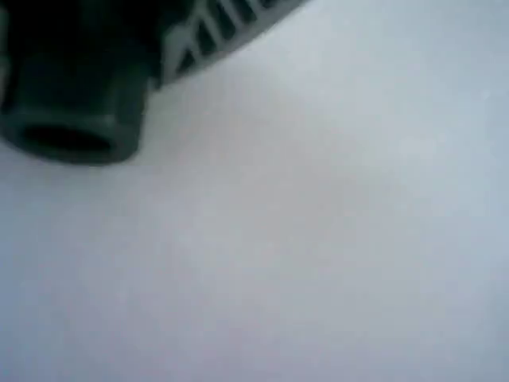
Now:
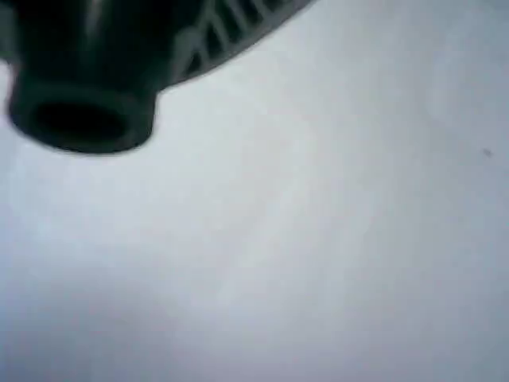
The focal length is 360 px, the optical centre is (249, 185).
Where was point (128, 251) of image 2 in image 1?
out of view
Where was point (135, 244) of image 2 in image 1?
out of view
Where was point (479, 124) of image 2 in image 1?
out of view
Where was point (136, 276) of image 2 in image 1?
out of view
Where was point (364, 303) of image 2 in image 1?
out of view
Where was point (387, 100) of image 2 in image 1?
out of view
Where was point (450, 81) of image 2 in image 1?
out of view
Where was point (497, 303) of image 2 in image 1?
out of view
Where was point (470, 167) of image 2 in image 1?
out of view
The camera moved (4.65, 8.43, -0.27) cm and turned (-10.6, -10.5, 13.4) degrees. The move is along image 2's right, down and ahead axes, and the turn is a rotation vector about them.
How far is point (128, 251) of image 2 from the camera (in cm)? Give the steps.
Match in image 1: out of view, so can't triangulate
Estimated depth ≈ 21.1 cm
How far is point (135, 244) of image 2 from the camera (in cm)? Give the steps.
Match in image 1: out of view, so can't triangulate
Estimated depth ≈ 20.9 cm
